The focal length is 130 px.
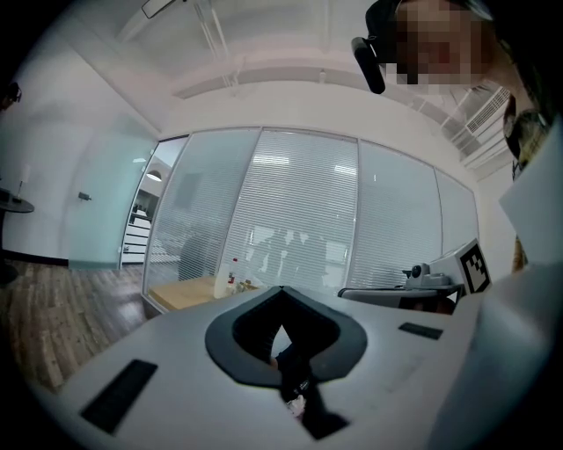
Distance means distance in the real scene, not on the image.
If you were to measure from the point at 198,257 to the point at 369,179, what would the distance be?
1.759m

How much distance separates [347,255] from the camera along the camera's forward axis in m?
0.969

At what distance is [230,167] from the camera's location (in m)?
1.266

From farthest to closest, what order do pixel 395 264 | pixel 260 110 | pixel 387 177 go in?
pixel 260 110 > pixel 387 177 > pixel 395 264

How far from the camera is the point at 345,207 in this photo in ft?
3.445

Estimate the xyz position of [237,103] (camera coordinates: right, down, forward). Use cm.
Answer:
(-63.3, -174.8, 147.4)

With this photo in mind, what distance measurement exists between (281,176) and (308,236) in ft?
1.986

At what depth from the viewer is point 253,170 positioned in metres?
1.233

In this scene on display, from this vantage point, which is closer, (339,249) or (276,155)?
(339,249)

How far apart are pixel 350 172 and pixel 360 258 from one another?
76.8cm

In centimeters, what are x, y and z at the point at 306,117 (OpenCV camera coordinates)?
(28.0, -121.3, 125.8)

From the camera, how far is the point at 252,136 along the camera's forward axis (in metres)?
1.319

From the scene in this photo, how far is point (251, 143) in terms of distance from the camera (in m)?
1.300

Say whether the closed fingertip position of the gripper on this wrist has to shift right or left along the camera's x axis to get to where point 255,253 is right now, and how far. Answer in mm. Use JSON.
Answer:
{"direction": "left", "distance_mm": 227}

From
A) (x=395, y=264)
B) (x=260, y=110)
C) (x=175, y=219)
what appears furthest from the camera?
(x=260, y=110)

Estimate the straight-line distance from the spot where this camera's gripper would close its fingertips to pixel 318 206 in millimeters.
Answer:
1041

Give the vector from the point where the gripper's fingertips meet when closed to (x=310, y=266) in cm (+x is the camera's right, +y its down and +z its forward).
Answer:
(21.3, 28.2, 88.8)

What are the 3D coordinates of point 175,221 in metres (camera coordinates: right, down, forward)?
(-1.166, -0.031, 1.232)

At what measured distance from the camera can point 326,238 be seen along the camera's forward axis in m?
1.023

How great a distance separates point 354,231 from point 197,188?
158.9 cm

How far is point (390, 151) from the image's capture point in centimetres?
108.5

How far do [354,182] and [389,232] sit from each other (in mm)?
534

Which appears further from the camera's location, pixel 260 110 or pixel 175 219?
pixel 260 110

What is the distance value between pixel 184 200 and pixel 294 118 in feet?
5.065

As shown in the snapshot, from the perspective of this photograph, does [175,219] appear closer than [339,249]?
No

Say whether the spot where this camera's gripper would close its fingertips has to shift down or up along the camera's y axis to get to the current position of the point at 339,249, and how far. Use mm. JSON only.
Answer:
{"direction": "down", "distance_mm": 147}

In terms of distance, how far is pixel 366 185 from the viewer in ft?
3.446
